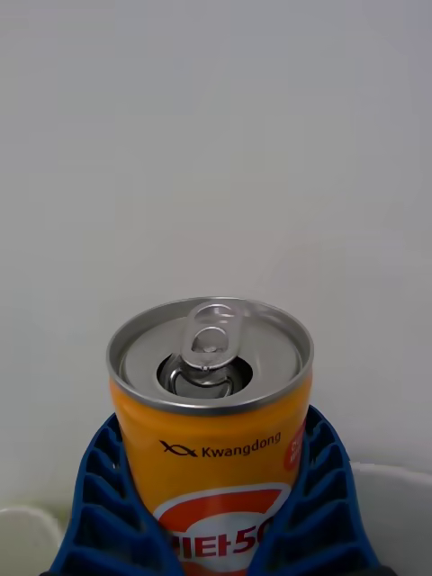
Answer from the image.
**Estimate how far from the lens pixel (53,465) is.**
268 mm.

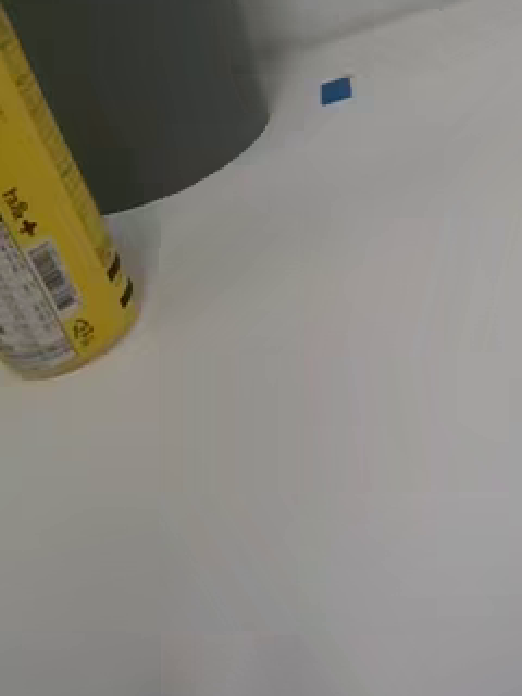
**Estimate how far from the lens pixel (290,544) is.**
238 mm.

